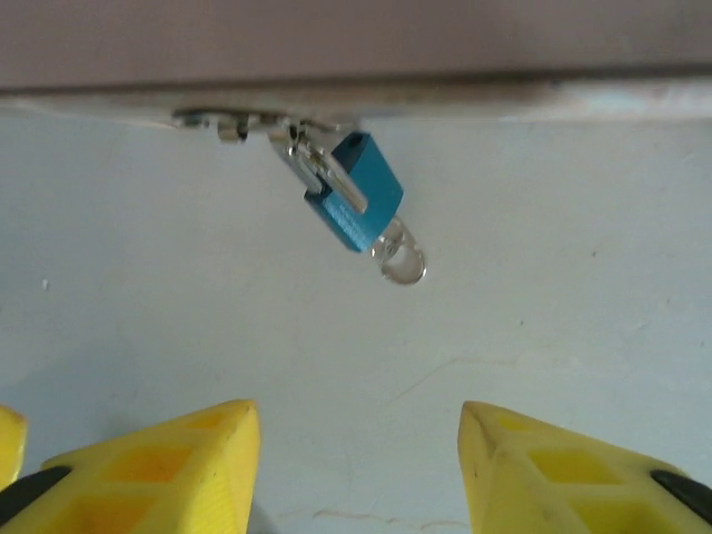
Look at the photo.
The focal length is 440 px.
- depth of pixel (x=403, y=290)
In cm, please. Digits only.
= 14.8
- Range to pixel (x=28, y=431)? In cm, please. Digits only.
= 26.8
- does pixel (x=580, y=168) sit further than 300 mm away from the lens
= no
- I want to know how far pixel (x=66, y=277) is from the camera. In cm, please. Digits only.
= 21.5
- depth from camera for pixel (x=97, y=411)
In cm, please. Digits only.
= 23.2
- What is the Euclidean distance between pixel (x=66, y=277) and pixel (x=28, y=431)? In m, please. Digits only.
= 0.125
